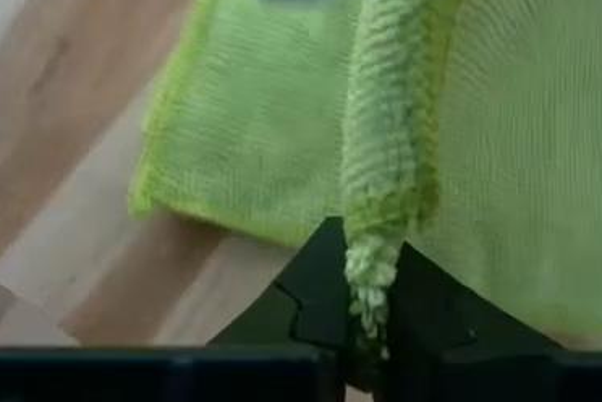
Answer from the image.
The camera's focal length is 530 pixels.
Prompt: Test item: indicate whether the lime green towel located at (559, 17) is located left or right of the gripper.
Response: Right.

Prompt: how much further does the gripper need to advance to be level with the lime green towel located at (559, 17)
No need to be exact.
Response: 0.05 m.

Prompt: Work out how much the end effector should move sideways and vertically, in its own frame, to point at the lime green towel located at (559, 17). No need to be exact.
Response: Right by 0.06 m; up by 0.04 m.

